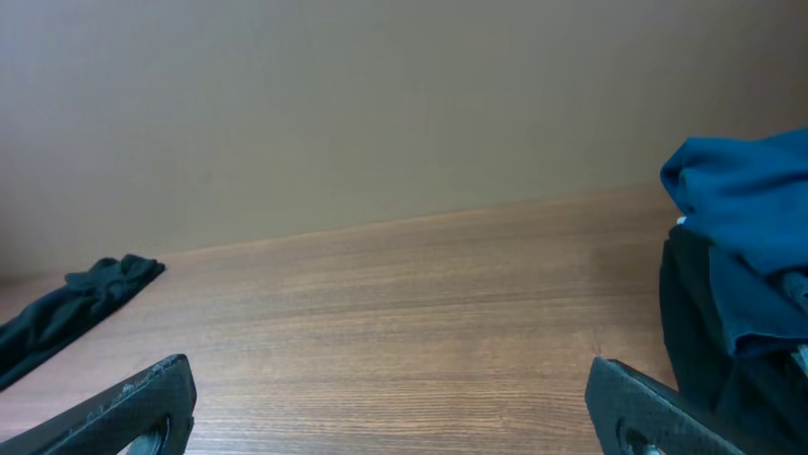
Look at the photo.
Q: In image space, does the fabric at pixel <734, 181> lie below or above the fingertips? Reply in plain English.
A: In the image, the fabric at pixel <734, 181> is above the fingertips.
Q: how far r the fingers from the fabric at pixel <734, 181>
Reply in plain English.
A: Looks like 31 centimetres.
